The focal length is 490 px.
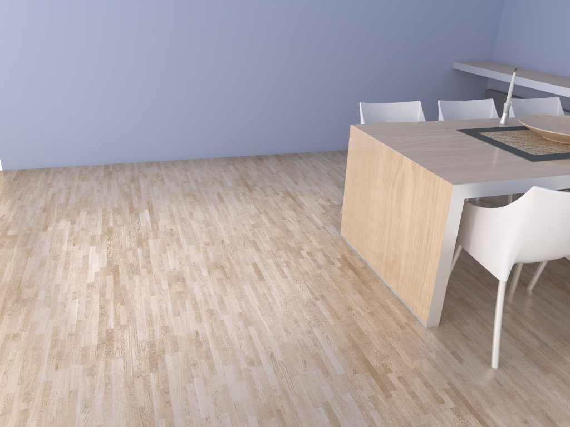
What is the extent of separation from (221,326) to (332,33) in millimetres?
3068

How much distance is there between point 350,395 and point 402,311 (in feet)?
2.13

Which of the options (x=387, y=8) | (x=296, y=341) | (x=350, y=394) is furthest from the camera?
(x=387, y=8)

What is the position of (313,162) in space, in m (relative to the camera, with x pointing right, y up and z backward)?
(0.26, 0.47, -4.50)

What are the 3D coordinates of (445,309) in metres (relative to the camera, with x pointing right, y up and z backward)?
(0.79, -0.48, -2.45)

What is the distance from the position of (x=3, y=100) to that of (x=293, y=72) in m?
2.35

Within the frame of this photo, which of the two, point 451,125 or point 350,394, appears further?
point 451,125

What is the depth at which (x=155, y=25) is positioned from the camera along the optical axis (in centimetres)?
391

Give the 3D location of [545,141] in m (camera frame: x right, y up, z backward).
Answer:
(1.42, 0.39, -2.69)

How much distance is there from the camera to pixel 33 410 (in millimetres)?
1782

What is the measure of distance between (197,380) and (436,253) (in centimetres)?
114

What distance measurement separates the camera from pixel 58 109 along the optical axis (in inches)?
155

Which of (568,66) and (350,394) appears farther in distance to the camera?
(568,66)

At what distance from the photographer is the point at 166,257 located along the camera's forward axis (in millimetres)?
2821

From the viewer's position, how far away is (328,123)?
4710 mm

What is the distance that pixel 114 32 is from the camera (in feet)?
12.6

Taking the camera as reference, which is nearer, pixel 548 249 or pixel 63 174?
pixel 548 249

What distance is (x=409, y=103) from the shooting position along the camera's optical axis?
10.6 ft

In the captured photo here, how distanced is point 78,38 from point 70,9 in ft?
0.68

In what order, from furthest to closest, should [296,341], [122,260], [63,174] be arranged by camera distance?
[63,174], [122,260], [296,341]

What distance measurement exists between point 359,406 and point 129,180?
2.72 meters

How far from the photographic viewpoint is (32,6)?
360 cm

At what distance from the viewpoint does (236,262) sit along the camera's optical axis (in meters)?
2.79
